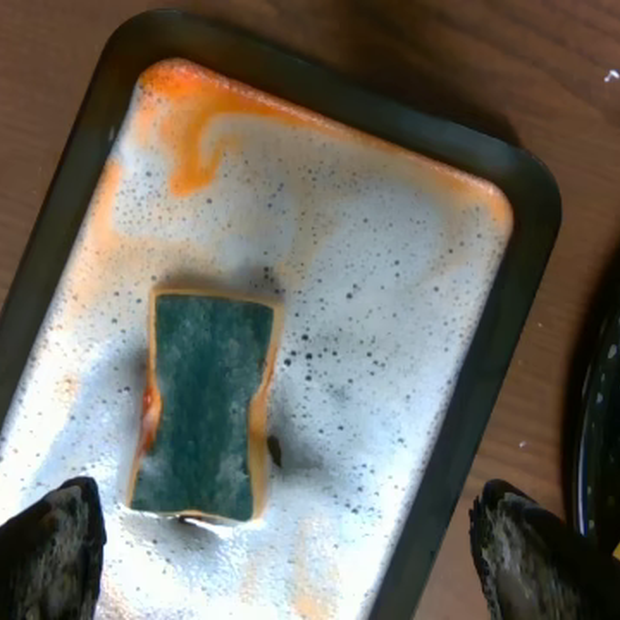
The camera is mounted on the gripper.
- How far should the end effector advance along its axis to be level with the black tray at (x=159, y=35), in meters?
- 0.199 m
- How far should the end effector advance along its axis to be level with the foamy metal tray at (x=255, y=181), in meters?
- 0.174 m
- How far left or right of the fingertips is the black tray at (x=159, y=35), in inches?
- 2.2 in to the left
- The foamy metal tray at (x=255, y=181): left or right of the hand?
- left
